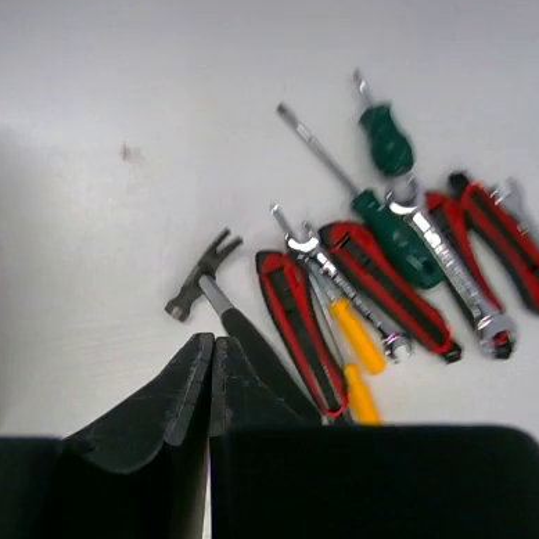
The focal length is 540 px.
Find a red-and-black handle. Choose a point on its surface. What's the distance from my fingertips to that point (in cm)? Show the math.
Where the fingertips would meet: at (213, 346), depth ≈ 14.9 cm
Red-and-black handle: at (284, 283), depth ≈ 43.2 cm
Forward = object depth - fingertip depth = 43.2 - 14.9 = 28.3 cm
Right of the fingertips ≈ 4.6 cm
Down from the fingertips ≈ -1.8 cm
Straight-line distance = √(forward² + right² + down²) = √(28.3² + 4.6² + (-1.8)²) = 28.7 cm
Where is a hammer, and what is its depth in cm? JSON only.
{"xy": [201, 283], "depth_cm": 44.3}
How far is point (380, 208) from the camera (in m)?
0.444
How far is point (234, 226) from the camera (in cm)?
44.9
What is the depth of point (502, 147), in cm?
48.0
